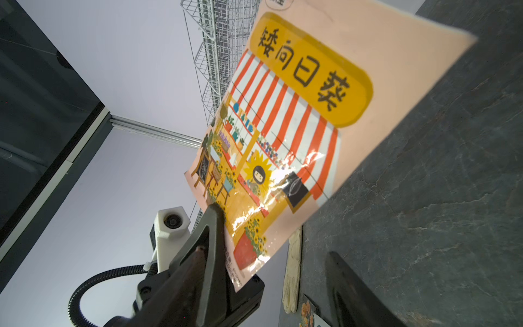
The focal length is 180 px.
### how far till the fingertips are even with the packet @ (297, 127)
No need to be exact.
0.02 metres

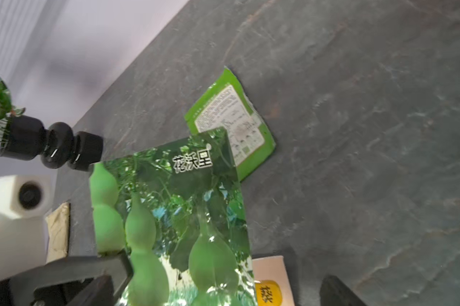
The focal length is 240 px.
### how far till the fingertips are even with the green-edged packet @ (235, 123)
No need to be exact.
0.24 metres

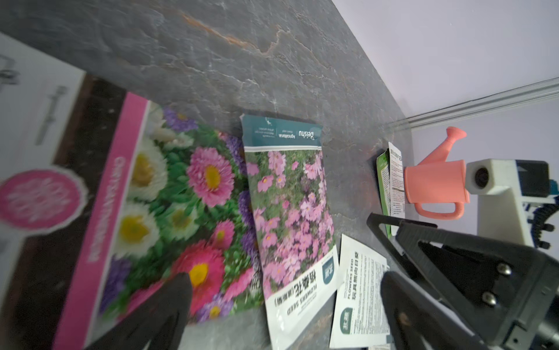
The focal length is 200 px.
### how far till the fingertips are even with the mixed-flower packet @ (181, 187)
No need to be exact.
0.04 metres

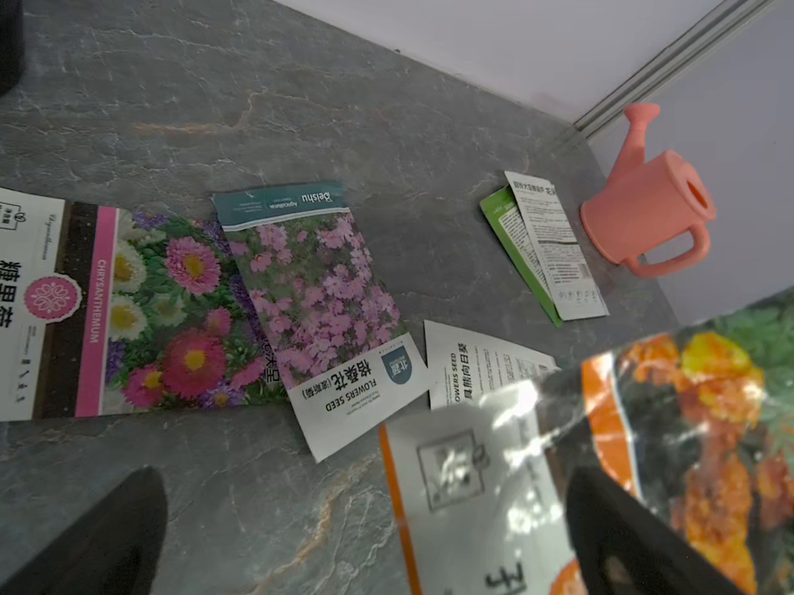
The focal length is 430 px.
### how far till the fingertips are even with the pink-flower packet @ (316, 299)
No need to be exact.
0.19 metres

